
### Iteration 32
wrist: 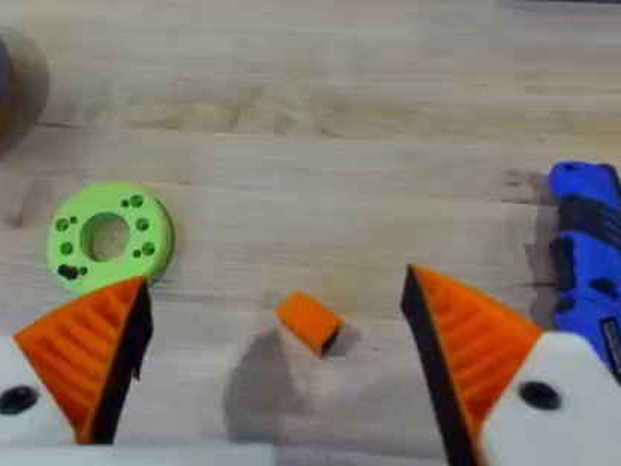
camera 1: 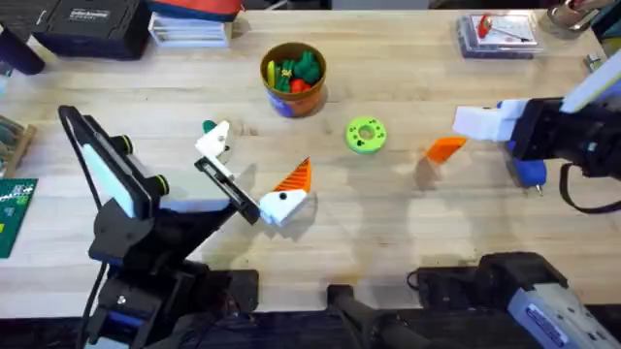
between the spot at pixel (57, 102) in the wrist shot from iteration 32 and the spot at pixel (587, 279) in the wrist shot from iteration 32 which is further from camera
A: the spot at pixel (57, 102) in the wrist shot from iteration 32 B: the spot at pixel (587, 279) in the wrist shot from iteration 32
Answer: A
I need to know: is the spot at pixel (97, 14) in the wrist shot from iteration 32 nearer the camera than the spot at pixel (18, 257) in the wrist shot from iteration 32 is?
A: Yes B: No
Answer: B

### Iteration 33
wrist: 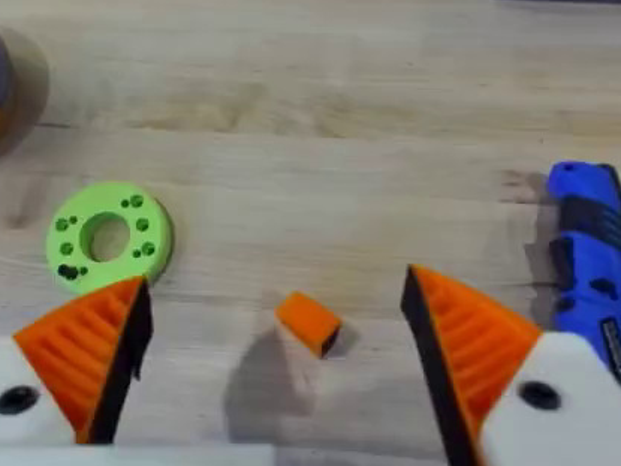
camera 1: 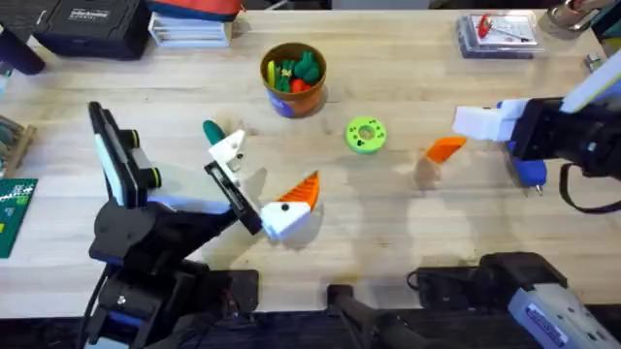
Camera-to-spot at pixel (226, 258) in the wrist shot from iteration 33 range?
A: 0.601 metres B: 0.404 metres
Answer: B
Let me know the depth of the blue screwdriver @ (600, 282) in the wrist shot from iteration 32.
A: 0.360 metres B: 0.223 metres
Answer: A
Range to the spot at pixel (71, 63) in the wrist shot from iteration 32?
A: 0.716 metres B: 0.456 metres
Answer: B
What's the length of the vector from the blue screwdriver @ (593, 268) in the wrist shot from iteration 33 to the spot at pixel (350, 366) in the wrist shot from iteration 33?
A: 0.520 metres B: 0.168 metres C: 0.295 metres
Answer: B
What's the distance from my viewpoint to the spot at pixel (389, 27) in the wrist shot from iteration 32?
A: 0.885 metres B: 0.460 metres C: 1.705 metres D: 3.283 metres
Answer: B
